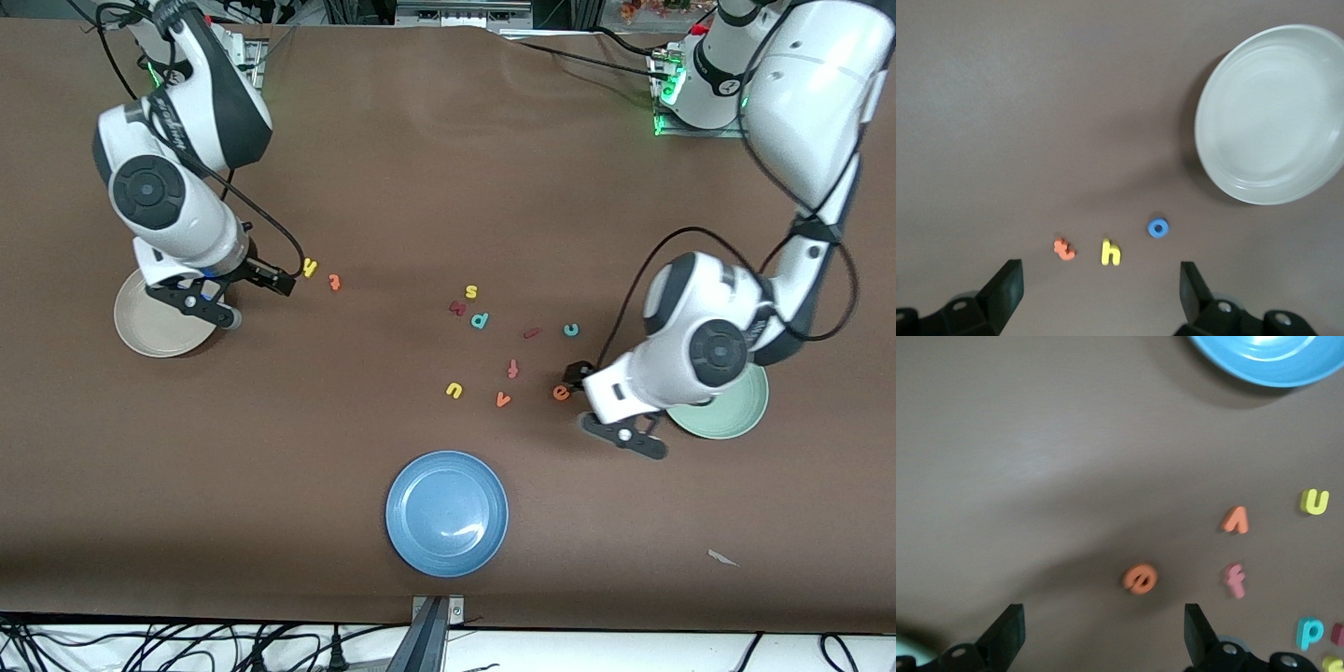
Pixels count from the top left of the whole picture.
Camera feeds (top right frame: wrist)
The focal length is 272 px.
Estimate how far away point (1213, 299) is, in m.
0.113
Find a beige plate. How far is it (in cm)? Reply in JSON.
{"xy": [1274, 114], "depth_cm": 31.9}
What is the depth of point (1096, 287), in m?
0.367
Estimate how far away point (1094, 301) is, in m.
0.372
